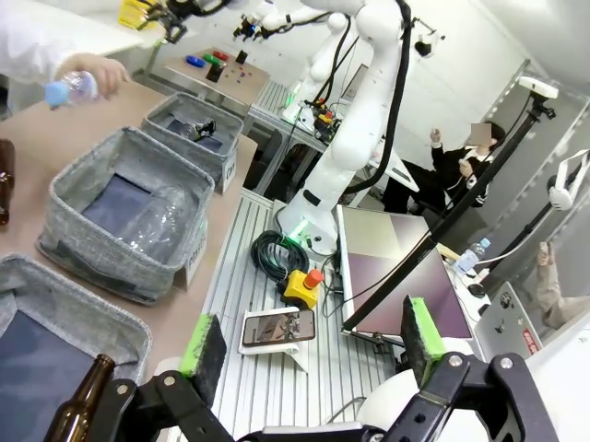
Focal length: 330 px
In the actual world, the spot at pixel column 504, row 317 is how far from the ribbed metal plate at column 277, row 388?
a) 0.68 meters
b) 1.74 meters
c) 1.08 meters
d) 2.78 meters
a
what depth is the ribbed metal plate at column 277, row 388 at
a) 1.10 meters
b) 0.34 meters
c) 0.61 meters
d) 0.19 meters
c
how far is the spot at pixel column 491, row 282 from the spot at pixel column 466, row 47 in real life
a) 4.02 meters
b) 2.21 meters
b
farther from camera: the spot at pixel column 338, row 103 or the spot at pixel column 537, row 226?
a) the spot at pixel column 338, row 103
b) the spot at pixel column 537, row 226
a
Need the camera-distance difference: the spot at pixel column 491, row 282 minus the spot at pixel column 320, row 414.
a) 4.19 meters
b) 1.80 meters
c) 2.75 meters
b
